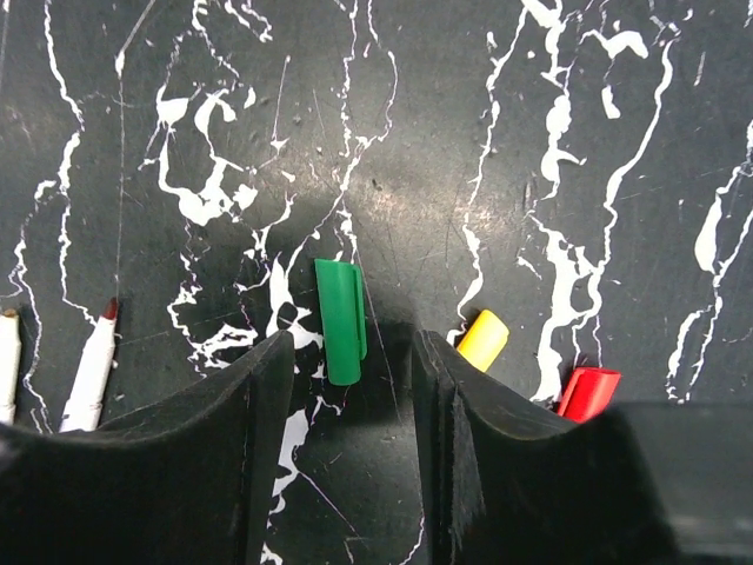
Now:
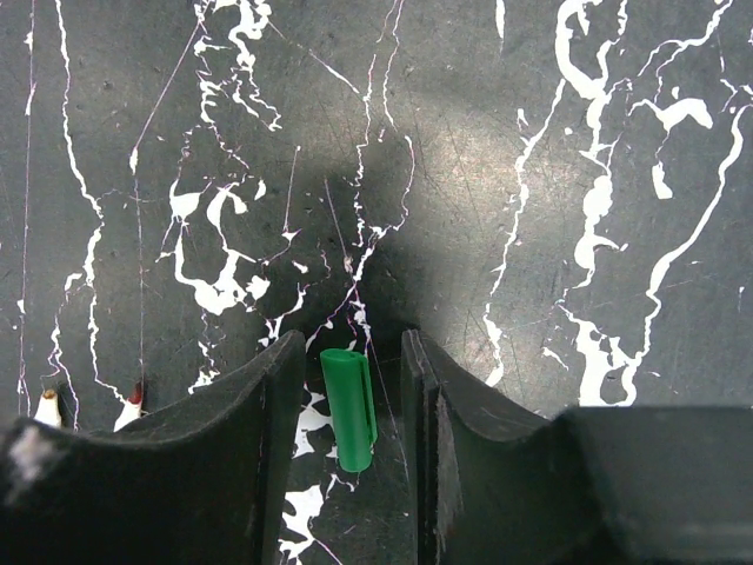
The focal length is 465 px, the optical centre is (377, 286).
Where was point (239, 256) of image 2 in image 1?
[226, 164]
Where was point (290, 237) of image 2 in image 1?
[278, 145]
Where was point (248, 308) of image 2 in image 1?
[234, 219]
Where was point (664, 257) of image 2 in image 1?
[616, 171]
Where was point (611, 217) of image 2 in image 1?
[570, 133]
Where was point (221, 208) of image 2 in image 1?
[210, 116]
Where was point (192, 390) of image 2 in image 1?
[171, 308]
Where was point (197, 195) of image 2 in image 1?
[185, 102]
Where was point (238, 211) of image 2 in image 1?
[227, 118]
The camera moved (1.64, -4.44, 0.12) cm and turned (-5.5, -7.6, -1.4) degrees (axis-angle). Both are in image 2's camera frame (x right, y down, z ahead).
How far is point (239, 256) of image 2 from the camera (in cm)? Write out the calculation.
Same point in image 1: (226, 164)
Lens distortion: small
Corrected for the turn = (226, 164) rotated by (5.5, 7.6, 1.4) degrees = (292, 117)
Disparity in y = 117 - 256 = -139 px
Pixels from centre = 117 - 286 = -169 px
Depth = (focal length * move down - pixels from centre * move ahead) / disparity = (465 * (-4.44) - (-169) * 0.12) / (-139) = (-2064.6 - (-20.28)) / (-139) = -2044.32 / (-139) = 14.7 cm
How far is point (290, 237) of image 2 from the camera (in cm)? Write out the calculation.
Same point in image 1: (278, 145)
Lens distortion: small
Corrected for the turn = (278, 145) rotated by (5.5, 7.6, 1.4) degrees = (343, 96)
Disparity in y = 96 - 237 = -141 px
Pixels from centre = 96 - 286 = -190 px
Depth = (focal length * move down - pixels from centre * move ahead) / disparity = (465 * (-4.44) - (-190) * 0.12) / (-141) = (-2064.6 - (-22.8)) / (-141) = -2041.8 / (-141) = 14.5 cm
